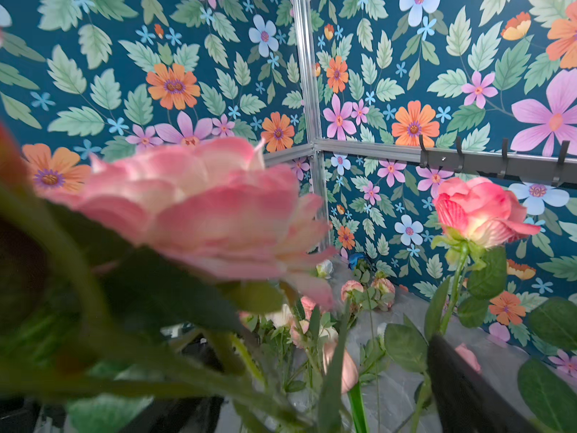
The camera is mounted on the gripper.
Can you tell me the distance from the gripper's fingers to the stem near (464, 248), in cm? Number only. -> 17.5
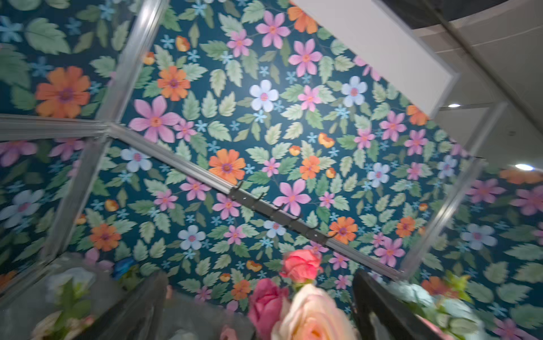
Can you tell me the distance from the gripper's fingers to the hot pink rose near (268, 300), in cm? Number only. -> 11.8
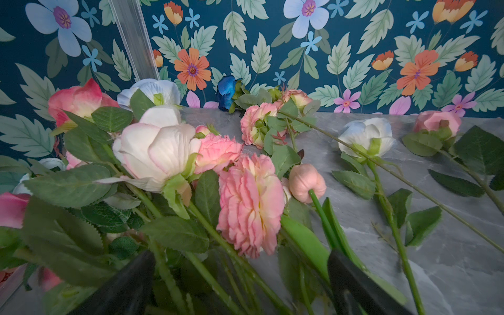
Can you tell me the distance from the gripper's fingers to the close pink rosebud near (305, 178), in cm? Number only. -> 10.9
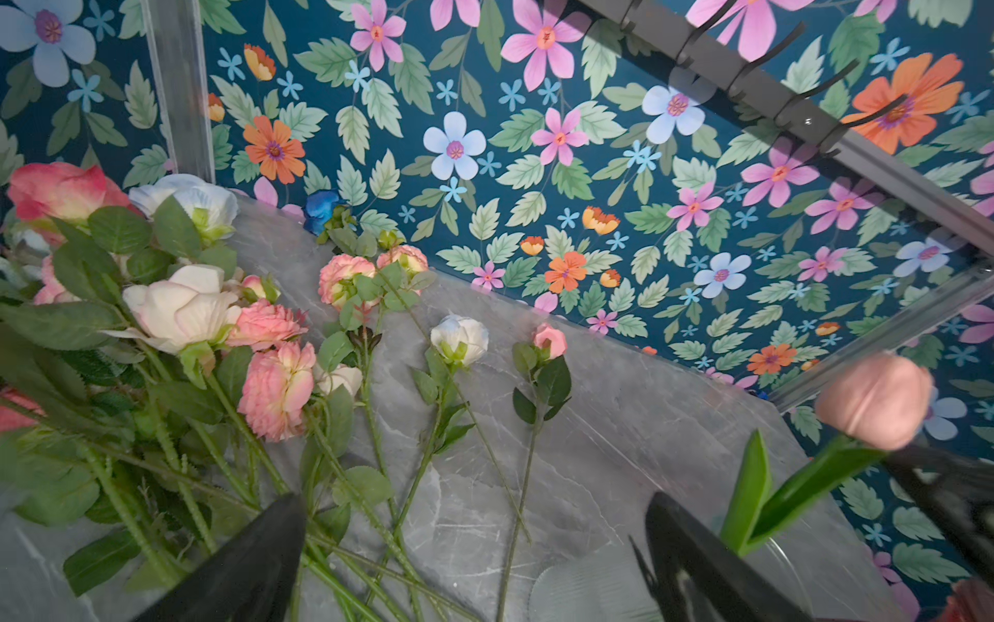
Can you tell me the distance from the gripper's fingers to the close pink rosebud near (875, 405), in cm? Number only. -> 16.3
